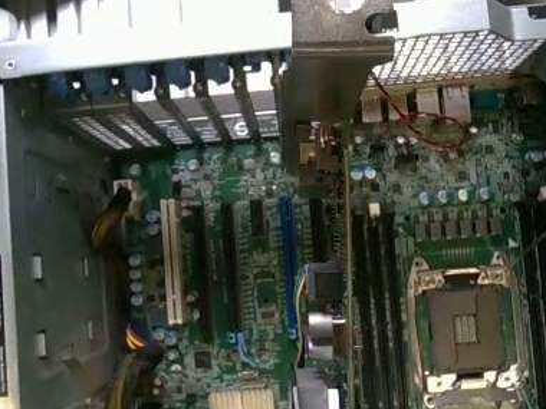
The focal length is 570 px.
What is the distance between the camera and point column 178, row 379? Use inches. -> approx. 15.2 in
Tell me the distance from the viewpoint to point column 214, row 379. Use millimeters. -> approx. 386 mm
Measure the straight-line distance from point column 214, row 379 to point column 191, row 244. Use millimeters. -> approx. 95 mm
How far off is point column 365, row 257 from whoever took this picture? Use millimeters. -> approx. 389 mm
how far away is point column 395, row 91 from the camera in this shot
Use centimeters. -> approx. 38.0 cm
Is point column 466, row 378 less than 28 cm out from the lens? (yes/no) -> no
